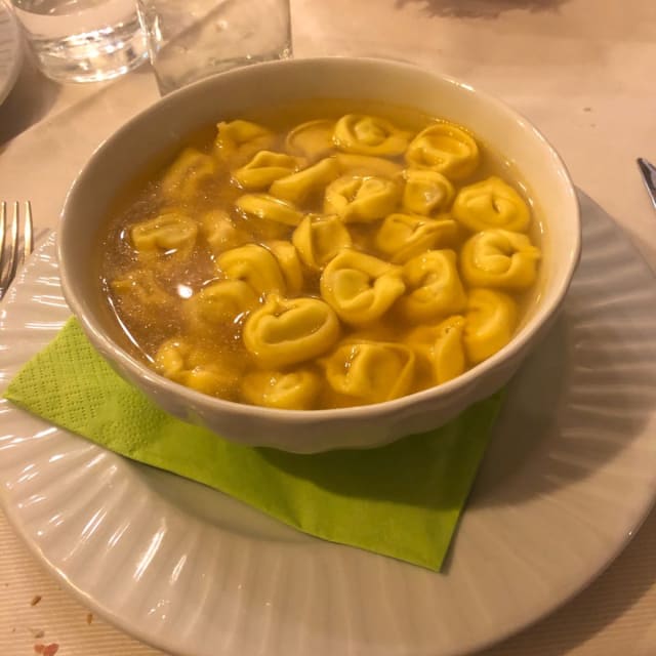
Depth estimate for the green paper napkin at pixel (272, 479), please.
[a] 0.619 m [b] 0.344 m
[b]
